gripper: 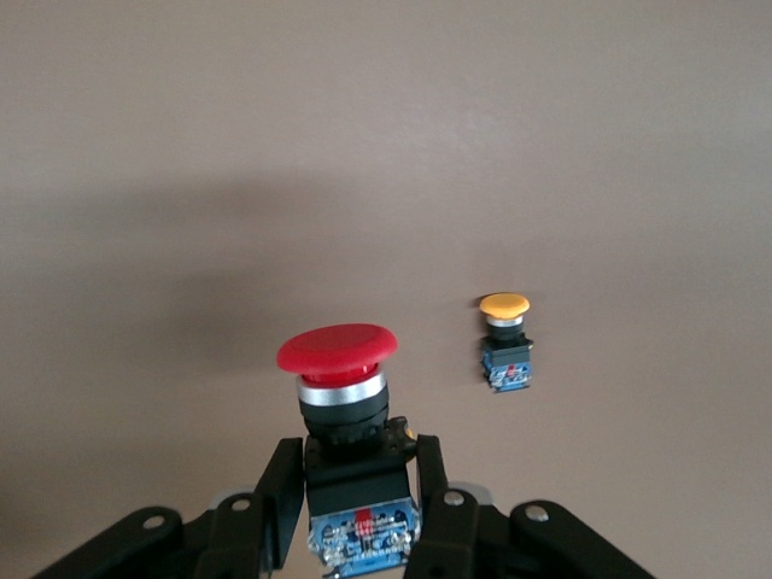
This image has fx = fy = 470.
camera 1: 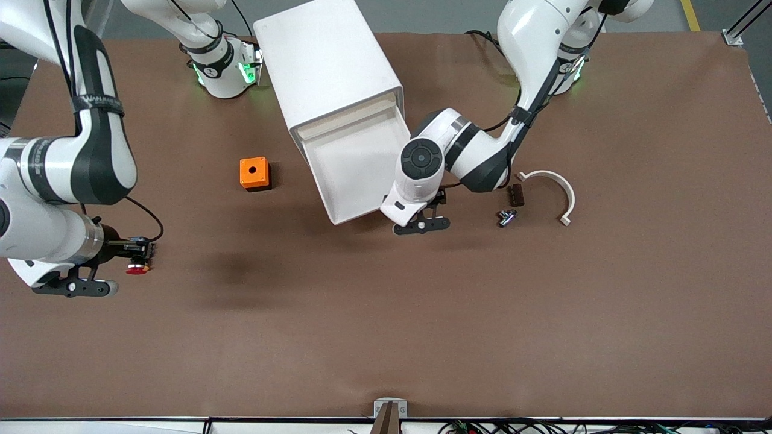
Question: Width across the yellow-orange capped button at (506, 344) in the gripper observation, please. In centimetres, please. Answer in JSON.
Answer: {"estimate_cm": 4.0}

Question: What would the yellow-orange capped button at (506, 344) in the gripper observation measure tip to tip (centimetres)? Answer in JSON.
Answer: {"estimate_cm": 8.1}

